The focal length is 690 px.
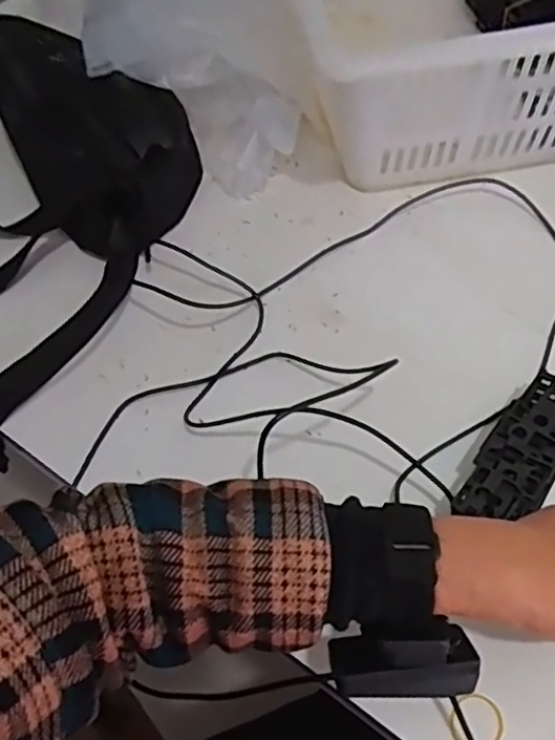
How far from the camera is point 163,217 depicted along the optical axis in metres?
0.607

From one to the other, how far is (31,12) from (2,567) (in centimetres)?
76.4

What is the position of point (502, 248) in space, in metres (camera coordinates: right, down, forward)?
(0.185, -0.097, 0.582)

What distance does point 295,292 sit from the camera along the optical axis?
56.8 cm

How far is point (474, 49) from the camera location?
519mm

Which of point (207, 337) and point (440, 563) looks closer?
point (440, 563)

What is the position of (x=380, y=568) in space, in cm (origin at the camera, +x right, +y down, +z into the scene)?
(4.7, 9.0, 30.2)

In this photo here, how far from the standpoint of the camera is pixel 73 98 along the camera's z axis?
2.045 ft

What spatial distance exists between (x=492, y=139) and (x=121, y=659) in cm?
51.4

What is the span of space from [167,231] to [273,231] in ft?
0.299

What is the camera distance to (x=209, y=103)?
0.684 metres

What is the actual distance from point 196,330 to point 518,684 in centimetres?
34.3

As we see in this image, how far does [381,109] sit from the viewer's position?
572mm

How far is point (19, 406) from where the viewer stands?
1.698 feet

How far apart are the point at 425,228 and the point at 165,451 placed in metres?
0.296

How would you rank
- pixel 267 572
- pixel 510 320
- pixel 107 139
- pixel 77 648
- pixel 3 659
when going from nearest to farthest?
pixel 3 659, pixel 77 648, pixel 267 572, pixel 510 320, pixel 107 139

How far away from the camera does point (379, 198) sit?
2.080 feet

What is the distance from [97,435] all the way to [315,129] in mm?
366

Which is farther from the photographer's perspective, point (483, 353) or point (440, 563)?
point (483, 353)

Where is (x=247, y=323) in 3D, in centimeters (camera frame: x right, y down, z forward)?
(-2.4, -3.4, 54.8)

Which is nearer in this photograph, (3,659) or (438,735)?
(3,659)

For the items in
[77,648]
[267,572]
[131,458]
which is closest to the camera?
[77,648]

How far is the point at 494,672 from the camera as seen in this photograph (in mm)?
383
